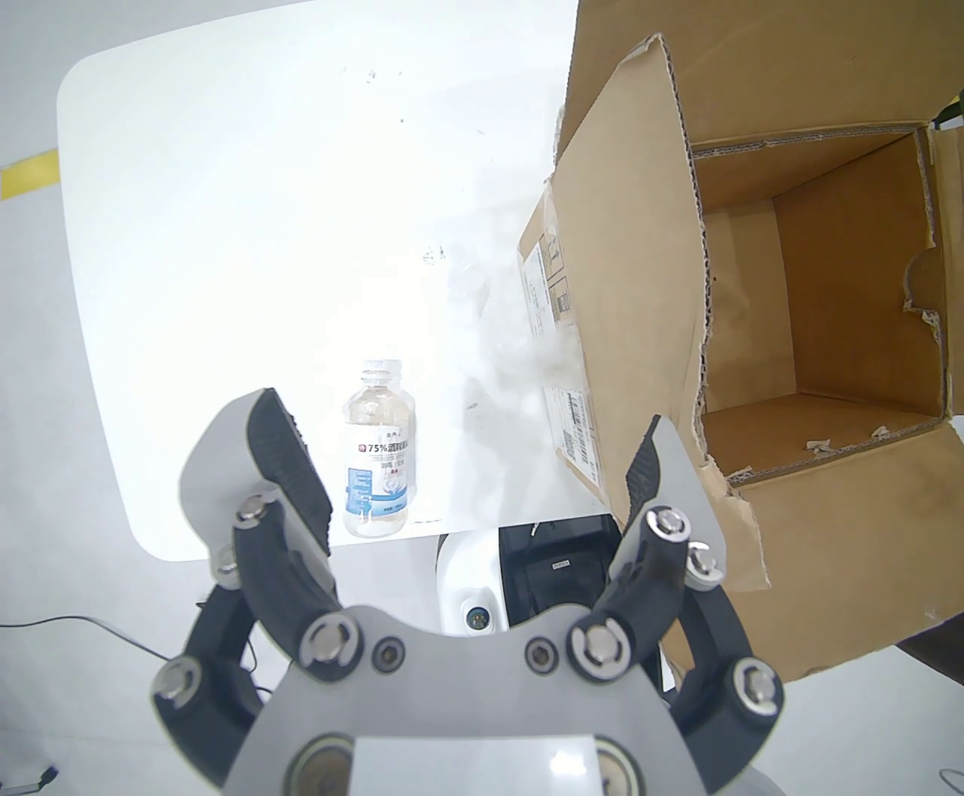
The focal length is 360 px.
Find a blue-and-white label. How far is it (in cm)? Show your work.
Position in the image: (380, 451)
Endpoints: (376, 516), (377, 426)
Size in pixels = √((377 − 376)² + (516 − 426)²) = 90 px
Real size ≈ 9.0 cm
Distance = focal length × real size / size in pixels = 360 × 9.0 / 90 = 36.0 cm
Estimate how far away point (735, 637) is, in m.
0.07
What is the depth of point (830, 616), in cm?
19.8
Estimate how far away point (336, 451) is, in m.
0.41
